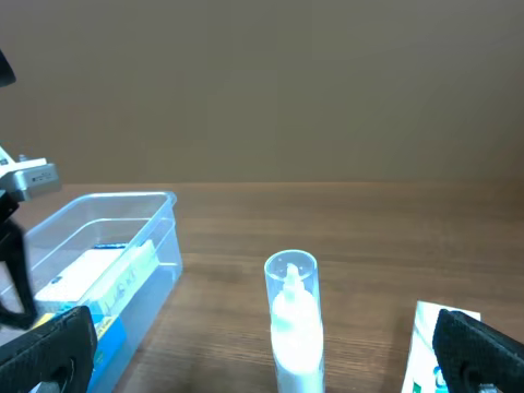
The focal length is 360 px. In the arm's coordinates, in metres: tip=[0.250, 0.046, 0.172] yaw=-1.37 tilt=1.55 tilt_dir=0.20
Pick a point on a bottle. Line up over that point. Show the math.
Bottle: pixel (290, 265)
Going straight down, the gripper lands: below the image
Error right in the image: about 0.004 m
Error up in the image: about 0.088 m
Image right, in the arm's axes = (cos(yaw), sin(yaw)) = (cos(-1.37), sin(-1.37)) = (0.199, -0.980)
Image up, in the arm's axes = (-sin(yaw), cos(yaw)) = (0.980, 0.199)
Move = error right * image right + error up * image up = 0.004 * (0.199, -0.980) + 0.088 * (0.980, 0.199) = (0.087, 0.014) m
Goal = tip + move = (0.250, 0.046) + (0.087, 0.014) = (0.337, 0.060) m
Distance to move = sqrt(0.087^2 + 0.014^2) = 0.088 m
Lined up already (within 0.02 m)? 0.088 >= 0.02, so no
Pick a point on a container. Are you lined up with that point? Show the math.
Container: pixel (120, 223)
Going straight down, the gripper lands: below the image
Error right in the image: about -0.198 m
Error up in the image: about 0.293 m
Image right, in the arm's axes = (cos(yaw), sin(yaw)) = (cos(-1.37), sin(-1.37)) = (0.199, -0.980)
Image up, in the arm's axes = (-sin(yaw), cos(yaw)) = (0.980, 0.199)
Move = error right * image right + error up * image up = -0.198 * (0.199, -0.980) + 0.293 * (0.980, 0.199) = (0.248, 0.252) m
Goal = tip + move = (0.250, 0.046) + (0.248, 0.252) = (0.498, 0.298) m
Distance to move = sqrt(0.248^2 + 0.252^2) = 0.354 m
Lined up (within 0.02 m)? 0.354 >= 0.02, so no
